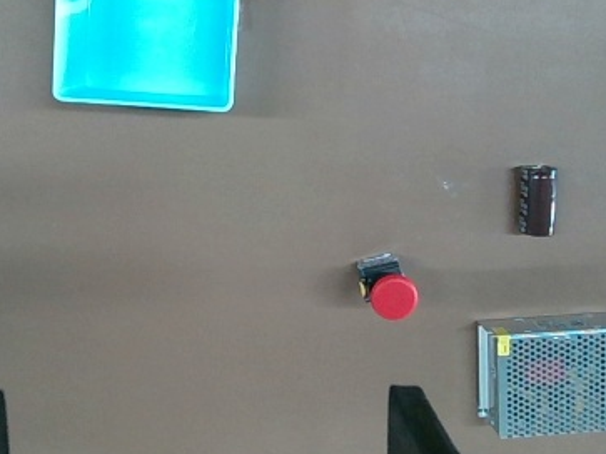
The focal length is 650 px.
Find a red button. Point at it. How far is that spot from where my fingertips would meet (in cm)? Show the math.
Where the fingertips would meet: pixel (201, 403), depth ≈ 16.4 cm
Red button: pixel (394, 294), depth ≈ 52.7 cm
Forward = object depth − fingertip depth = 52.7 − 16.4 = 36.3 cm
Right of the fingertips ≈ 13.5 cm
Down from the fingertips ≈ 4.8 cm
Total distance = √(forward² + right² + down²) = √(36.3² + 13.5² + 4.8²) = 39.0 cm
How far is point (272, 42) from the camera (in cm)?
57.7
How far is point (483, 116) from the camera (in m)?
0.586
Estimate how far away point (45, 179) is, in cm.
59.0
